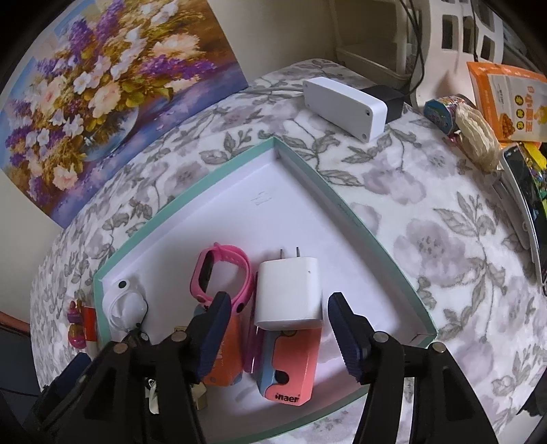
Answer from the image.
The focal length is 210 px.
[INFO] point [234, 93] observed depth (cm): 32.2
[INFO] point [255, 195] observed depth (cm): 21.1
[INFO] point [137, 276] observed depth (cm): 21.2
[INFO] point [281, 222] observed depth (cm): 19.3
